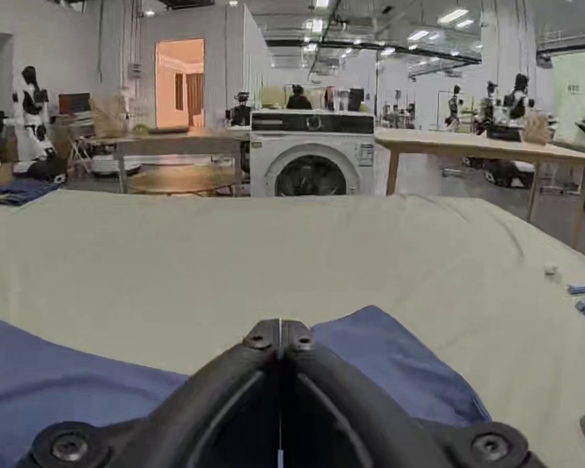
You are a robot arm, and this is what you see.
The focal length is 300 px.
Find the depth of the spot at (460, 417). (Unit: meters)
~0.253 m.

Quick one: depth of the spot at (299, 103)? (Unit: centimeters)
~525.2 cm.

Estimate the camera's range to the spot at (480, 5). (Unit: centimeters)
~459.8 cm.

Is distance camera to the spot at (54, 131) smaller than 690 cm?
Yes.

